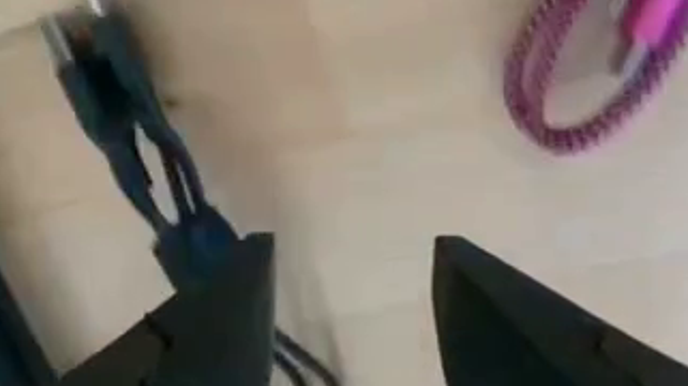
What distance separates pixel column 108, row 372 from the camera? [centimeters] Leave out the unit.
6.3
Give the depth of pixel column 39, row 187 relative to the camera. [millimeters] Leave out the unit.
181
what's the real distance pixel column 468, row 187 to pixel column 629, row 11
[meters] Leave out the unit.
0.052
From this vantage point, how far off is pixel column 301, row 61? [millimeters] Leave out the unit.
156
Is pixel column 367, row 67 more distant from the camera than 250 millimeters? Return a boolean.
false
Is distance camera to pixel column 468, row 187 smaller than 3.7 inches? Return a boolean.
false
